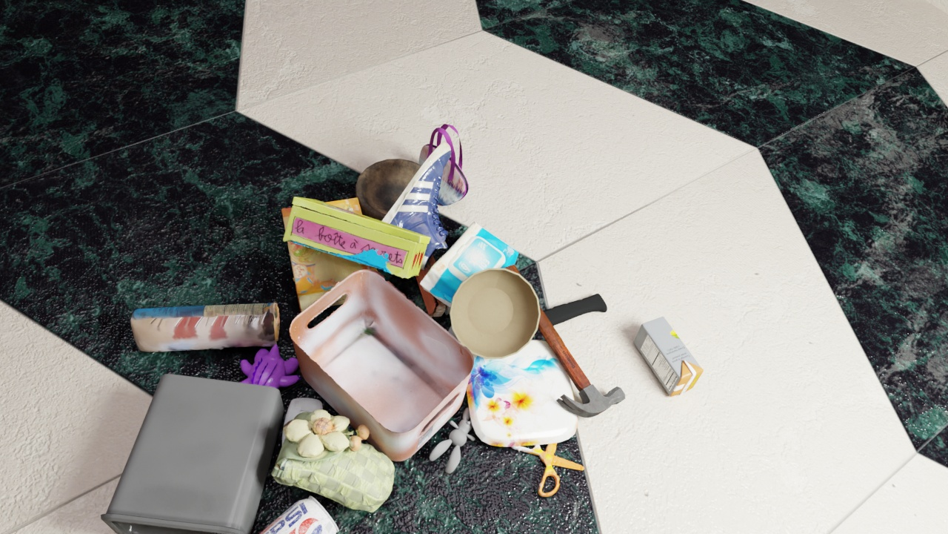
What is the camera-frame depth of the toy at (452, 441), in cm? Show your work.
Edge pixels: (467, 408), (435, 461)
Real size parallel to the image plane ≈ 9.9 cm
Apparent size = √((467 − 435)² + (461 − 408)²) = 62 px
Focal length ≈ 680 px
Distance from the camera = focal length × real size ÷ apparent size = 680 × 9.9 ÷ 62 = 108.6 cm
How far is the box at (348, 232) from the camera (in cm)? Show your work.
Edge pixels: (290, 214), (427, 258)
Real size parallel to the image plane ≈ 24.2 cm
Apparent size = √((427 − 290)² + (258 − 214)²) = 144 px
Distance from the camera = focal length × real size ÷ apparent size = 680 × 24.2 ÷ 144 = 114.3 cm
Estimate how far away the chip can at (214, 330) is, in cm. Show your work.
Edge pixels: (132, 330), (279, 324)
Real size parallel to the image plane ≈ 24.9 cm
Apparent size = √((279 − 132)² + (330 − 324)²) = 147 px
Distance from the camera = focal length × real size ÷ apparent size = 680 × 24.9 ÷ 147 = 115.2 cm
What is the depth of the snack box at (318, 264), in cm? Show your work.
Edge pixels: (283, 207), (302, 311)
Real size parallel to the image plane ≈ 19.3 cm
Apparent size = √((302 − 283)² + (311 − 207)²) = 106 px
Distance from the camera = focal length × real size ÷ apparent size = 680 × 19.3 ÷ 106 = 123.8 cm
